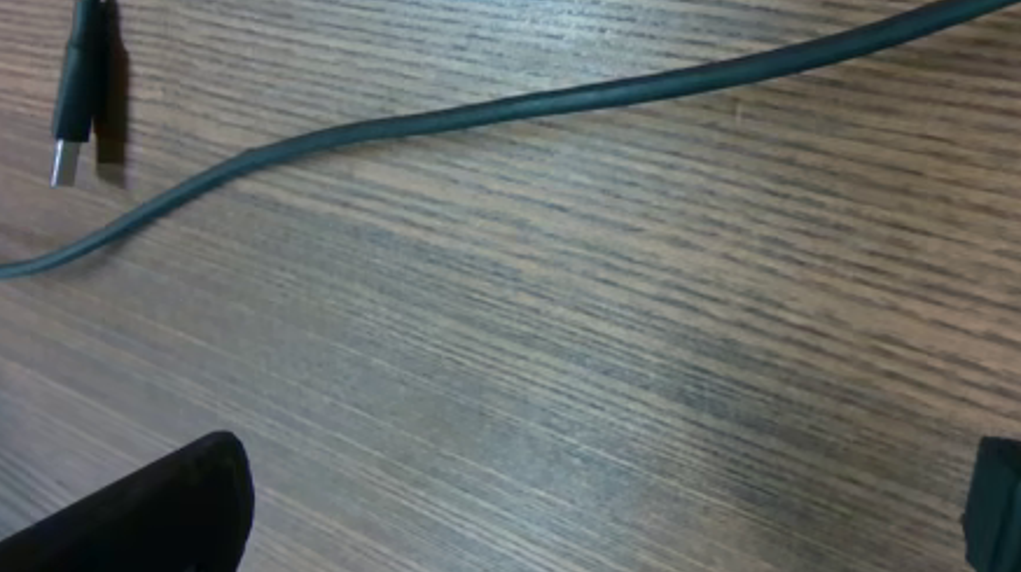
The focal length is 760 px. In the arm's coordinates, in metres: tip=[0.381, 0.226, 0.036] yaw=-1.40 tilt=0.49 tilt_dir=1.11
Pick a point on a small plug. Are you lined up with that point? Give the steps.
Small plug: pixel (85, 54)
Going straight down, the gripper lands at: (725, 353)
Offset right in the image ≈ -0.171 m
Offset up in the image ≈ 0.055 m
Image right, in the arm's axes = (cos(yaw), sin(yaw)) = (cos(-1.40), sin(-1.40)) = (0.170, -0.985)
Image up, in the arm's axes = (-sin(yaw), cos(yaw)) = (0.985, 0.170)
Move = offset right × image right + offset up × image up = -0.171 × (0.170, -0.985) + 0.055 × (0.985, 0.170) = (0.025, 0.178) m
New position = tip + move = (0.381, 0.226) + (0.025, 0.178) = (0.406, 0.404) m
Distance to move = √(0.025² + 0.178²) = 0.180 m
Lined up (within 0.02 m)? 0.180 ≥ 0.02, so no
